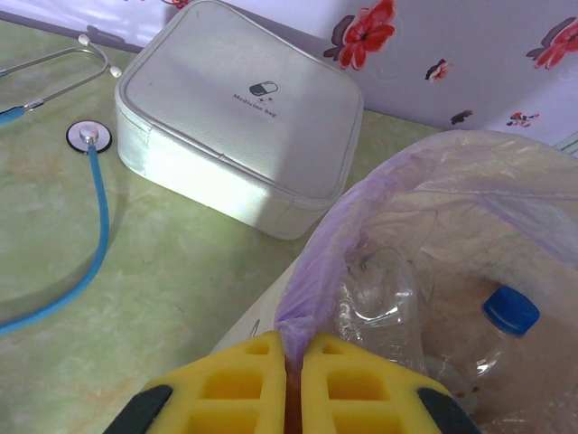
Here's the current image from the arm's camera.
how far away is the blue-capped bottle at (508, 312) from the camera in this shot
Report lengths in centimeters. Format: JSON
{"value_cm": 22}
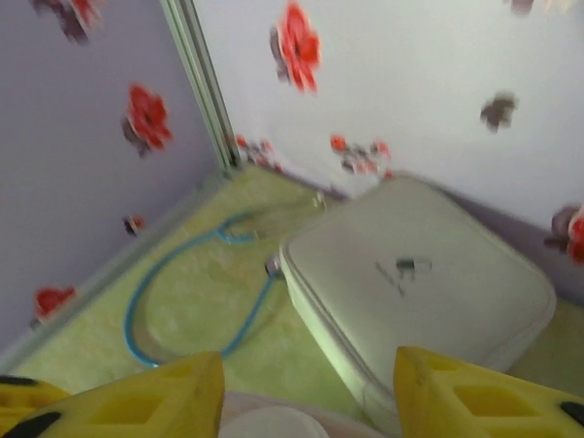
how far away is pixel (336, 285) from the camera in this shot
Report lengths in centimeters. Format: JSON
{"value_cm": 43}
